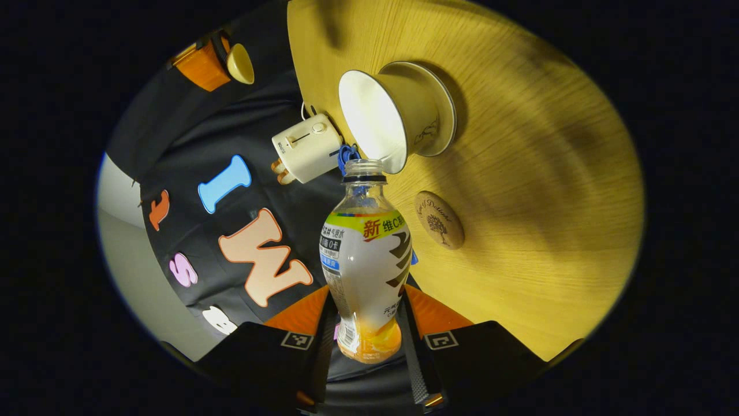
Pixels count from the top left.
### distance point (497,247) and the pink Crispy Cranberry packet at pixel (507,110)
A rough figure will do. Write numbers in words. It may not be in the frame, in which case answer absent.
absent

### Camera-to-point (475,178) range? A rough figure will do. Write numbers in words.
Fourteen centimetres.

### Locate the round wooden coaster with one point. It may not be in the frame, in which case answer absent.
(440,219)

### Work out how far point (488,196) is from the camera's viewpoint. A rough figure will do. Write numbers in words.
Thirteen centimetres.

